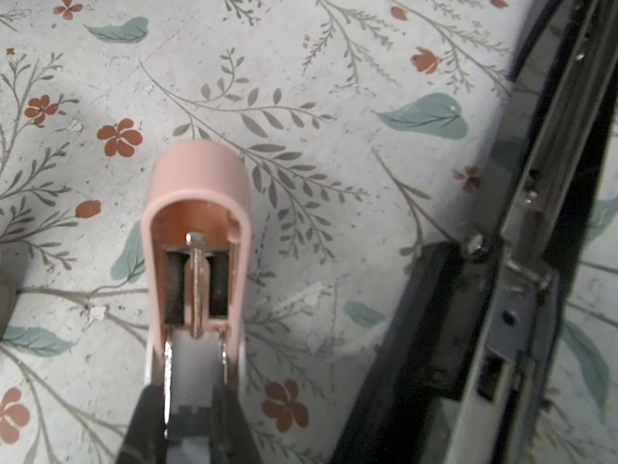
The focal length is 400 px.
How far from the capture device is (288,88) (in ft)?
0.541

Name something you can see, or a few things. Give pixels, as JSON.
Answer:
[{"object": "pink stapler", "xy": [197, 202]}]

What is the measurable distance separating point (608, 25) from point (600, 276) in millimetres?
80

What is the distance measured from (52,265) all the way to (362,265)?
10.9cm

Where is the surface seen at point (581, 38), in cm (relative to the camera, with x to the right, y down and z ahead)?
(8.8, -6.2, 16.2)

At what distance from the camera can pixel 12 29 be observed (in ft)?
0.464

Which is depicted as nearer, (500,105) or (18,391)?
(18,391)

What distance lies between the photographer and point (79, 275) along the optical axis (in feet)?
0.418

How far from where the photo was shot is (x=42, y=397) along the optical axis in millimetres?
117

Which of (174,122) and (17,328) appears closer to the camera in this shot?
(17,328)

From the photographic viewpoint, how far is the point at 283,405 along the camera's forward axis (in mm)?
136

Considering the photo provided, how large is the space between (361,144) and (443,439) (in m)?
0.093

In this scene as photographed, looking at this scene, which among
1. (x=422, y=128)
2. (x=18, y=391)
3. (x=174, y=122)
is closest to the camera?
(x=18, y=391)

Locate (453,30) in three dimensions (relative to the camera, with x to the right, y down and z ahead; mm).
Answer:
(60, -82, 190)

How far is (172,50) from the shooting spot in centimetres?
15.7

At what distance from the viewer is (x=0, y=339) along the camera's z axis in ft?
0.380

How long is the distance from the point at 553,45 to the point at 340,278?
4.16 inches

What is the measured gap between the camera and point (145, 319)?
13.0 centimetres
